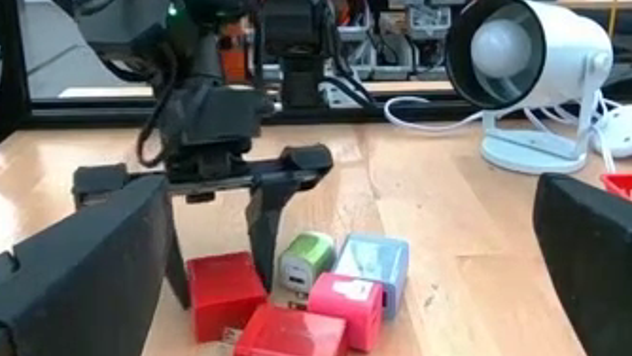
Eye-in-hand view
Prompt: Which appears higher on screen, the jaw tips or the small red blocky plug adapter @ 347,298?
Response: In the picture, the jaw tips appear higher than the small red blocky plug adapter @ 347,298.

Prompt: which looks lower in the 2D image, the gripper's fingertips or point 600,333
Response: In the 2D image, point 600,333 appears lower than the gripper's fingertips.

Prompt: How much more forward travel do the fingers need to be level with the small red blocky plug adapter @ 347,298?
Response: 192 mm ahead.

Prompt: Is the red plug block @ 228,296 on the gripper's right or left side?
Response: Left, no doubt.

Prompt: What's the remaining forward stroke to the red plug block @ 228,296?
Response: The red plug block @ 228,296: 208 mm.

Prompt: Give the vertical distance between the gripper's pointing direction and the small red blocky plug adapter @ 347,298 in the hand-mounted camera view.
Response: Should be 180 mm down.

